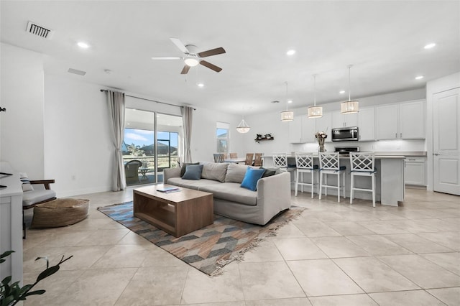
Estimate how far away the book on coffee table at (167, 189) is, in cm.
332.2
